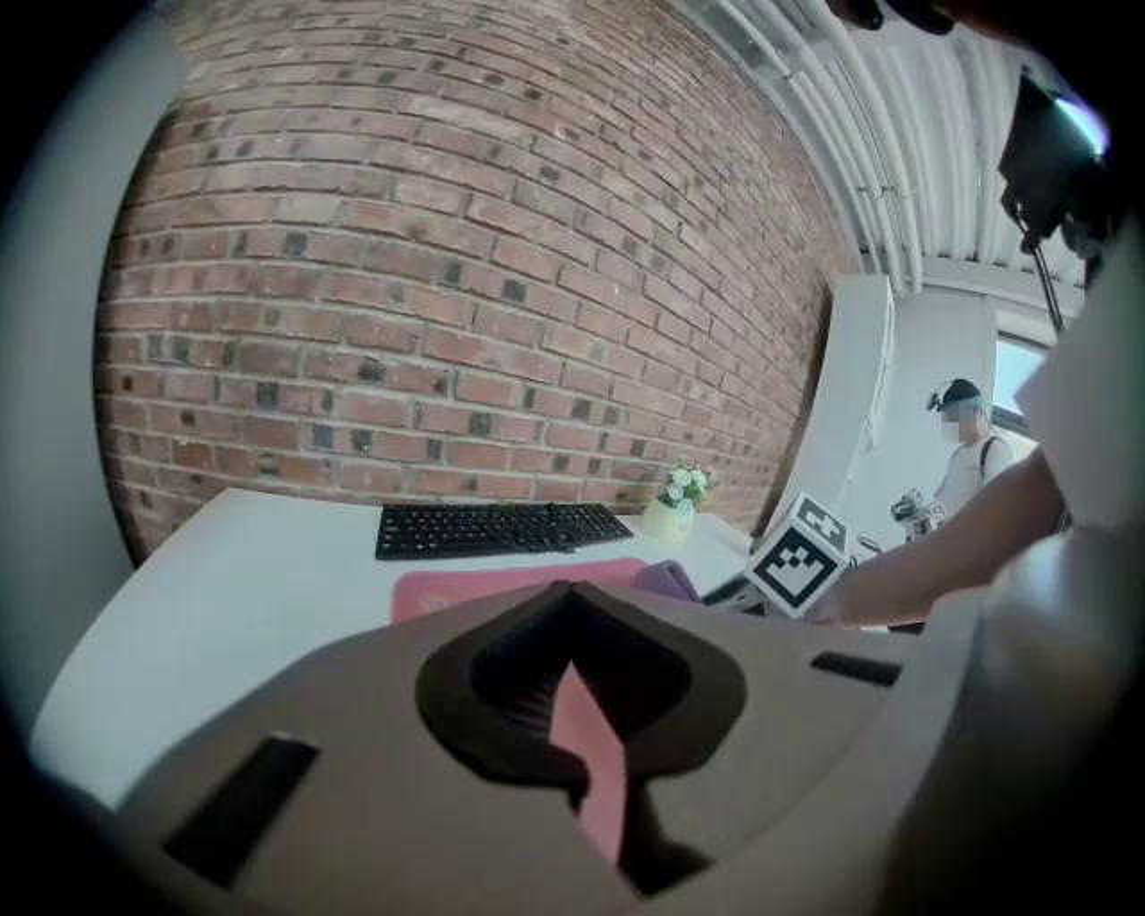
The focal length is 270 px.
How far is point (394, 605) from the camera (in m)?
0.24
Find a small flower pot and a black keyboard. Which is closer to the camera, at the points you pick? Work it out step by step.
Small flower pot: at (666, 523), depth ≈ 56.1 cm
Black keyboard: at (412, 532), depth ≈ 34.7 cm
Depths: 34.7 < 56.1
Answer: black keyboard
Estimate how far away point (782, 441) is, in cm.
105.5
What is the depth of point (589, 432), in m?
0.57
